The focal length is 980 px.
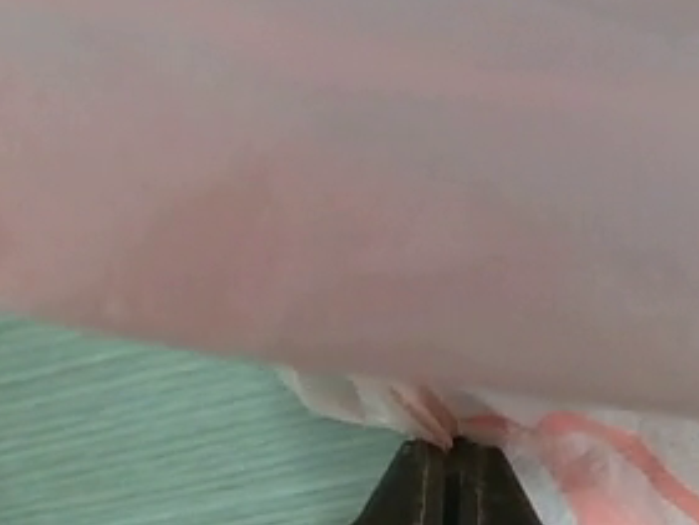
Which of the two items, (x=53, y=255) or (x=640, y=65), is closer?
(x=640, y=65)

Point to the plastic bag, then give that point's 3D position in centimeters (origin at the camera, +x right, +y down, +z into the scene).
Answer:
(498, 80), at (1.9, -2.3, 12.7)

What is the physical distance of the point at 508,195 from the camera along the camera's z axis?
130mm

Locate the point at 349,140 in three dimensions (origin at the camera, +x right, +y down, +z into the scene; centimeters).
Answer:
(0.0, -1.6, 13.3)

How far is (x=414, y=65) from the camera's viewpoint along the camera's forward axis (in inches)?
5.04

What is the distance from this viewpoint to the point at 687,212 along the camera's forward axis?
0.127 meters

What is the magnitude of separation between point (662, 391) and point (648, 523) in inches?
0.94

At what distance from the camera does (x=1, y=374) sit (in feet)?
0.520

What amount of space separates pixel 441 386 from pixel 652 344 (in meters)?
0.031

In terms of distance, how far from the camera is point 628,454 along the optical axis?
14.0 cm

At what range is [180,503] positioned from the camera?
164 mm

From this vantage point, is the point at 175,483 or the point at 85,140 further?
the point at 175,483

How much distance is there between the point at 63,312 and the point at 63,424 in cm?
2.2

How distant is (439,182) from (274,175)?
0.073ft

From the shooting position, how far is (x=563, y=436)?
0.141 m

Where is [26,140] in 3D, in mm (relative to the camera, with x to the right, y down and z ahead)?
(-44, -16, 141)

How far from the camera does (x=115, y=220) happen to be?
0.143 metres

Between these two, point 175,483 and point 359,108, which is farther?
point 175,483
